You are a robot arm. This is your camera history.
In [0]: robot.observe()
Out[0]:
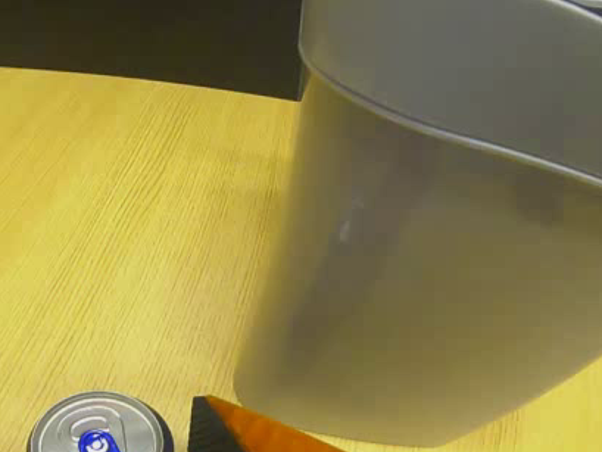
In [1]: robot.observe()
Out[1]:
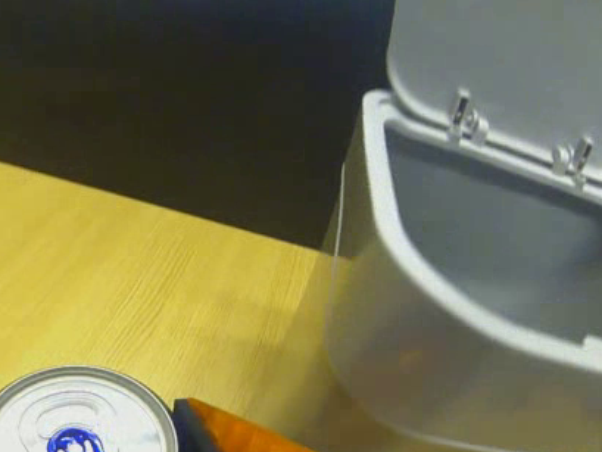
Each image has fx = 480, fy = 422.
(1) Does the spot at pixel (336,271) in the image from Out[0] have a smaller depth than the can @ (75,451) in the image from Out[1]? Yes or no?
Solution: No.
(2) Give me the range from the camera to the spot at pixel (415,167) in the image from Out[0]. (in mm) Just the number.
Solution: 140
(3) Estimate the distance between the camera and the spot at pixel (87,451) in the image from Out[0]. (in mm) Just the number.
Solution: 147
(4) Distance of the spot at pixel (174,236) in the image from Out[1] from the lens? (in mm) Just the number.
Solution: 532
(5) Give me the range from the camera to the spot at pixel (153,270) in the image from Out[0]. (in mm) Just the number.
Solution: 347
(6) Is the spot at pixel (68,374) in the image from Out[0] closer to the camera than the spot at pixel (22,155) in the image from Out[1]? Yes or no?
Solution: Yes.
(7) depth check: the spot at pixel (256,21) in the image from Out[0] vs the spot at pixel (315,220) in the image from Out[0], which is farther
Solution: spot at pixel (256,21) in the image from Out[0]
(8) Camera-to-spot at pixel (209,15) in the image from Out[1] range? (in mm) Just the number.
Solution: 419
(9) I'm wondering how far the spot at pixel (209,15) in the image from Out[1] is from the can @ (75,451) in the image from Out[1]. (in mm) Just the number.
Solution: 441
